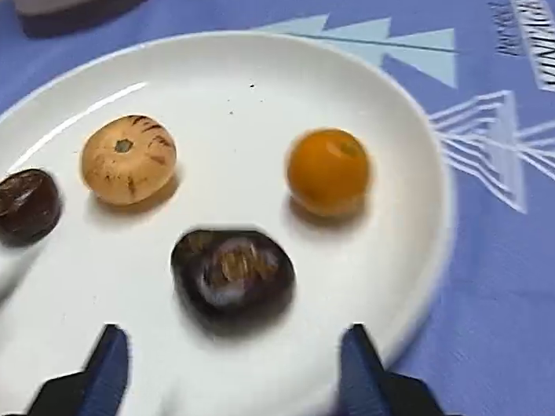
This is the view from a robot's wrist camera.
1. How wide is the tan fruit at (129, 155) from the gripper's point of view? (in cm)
roughly 5 centimetres
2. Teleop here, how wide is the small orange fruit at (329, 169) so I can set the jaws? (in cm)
roughly 3 centimetres
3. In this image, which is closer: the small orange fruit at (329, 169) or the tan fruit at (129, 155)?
the small orange fruit
